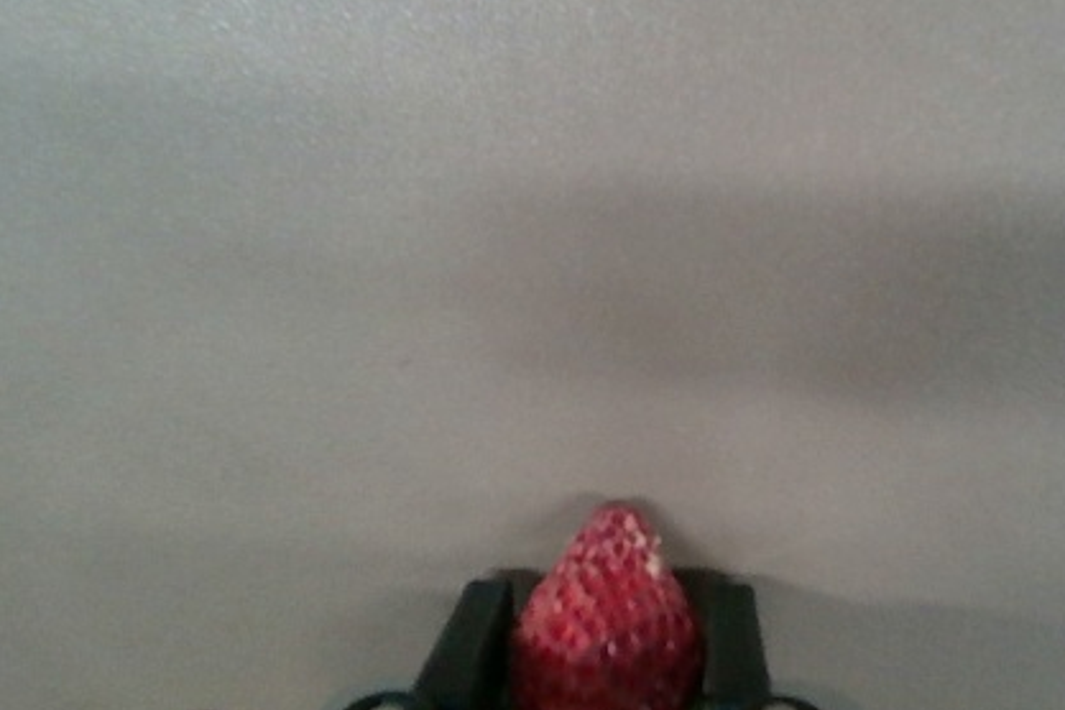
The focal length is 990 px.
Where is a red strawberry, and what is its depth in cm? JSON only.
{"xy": [609, 642], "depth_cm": 13.7}
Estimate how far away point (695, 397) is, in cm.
15.2
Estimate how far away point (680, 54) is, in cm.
14.3
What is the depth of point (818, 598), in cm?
15.8
